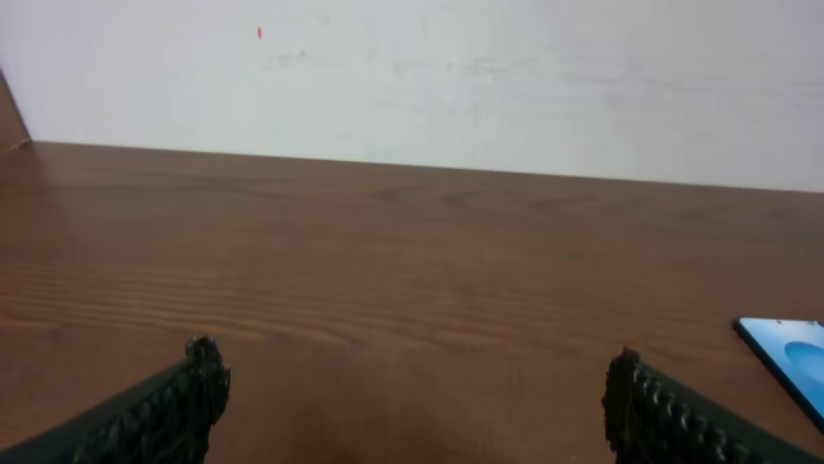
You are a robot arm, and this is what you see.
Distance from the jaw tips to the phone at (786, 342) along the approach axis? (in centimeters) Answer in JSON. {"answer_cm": 19.7}
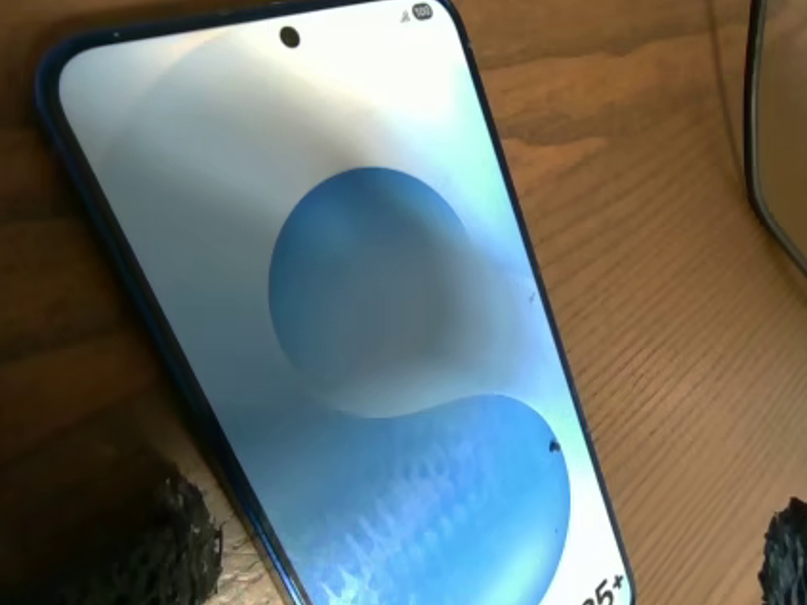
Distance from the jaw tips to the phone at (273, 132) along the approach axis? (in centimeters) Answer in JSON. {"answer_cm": 3.4}
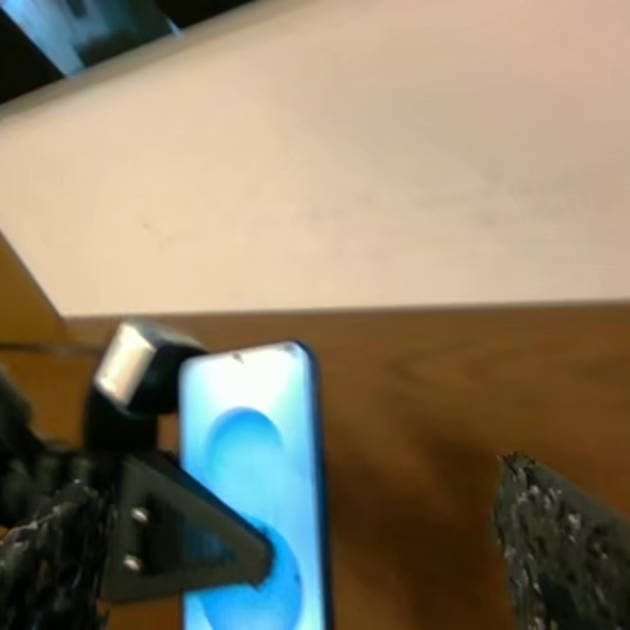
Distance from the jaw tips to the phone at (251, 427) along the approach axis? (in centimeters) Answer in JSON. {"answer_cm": 12.3}
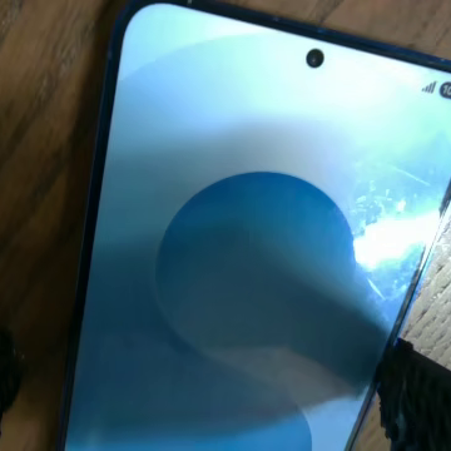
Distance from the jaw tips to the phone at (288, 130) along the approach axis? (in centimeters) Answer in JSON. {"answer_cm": 1.6}
